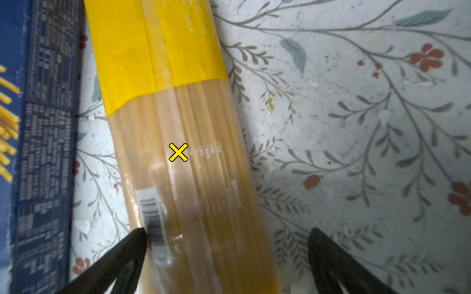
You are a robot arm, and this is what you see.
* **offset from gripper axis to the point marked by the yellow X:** 1.0 inches left, 1.7 inches up
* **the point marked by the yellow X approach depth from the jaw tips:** 0.6 inches
